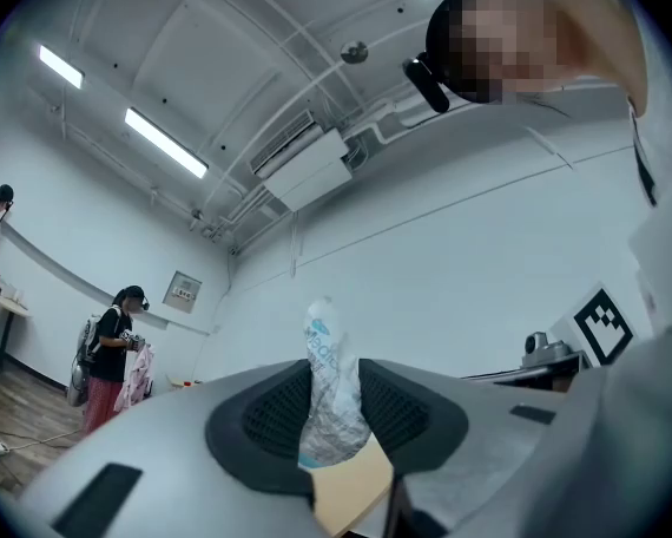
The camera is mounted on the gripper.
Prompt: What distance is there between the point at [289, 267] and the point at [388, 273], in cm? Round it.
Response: About 116cm apart.

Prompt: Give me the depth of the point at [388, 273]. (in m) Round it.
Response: It's roughly 1.20m from the lens.

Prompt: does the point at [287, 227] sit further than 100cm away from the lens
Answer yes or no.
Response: Yes

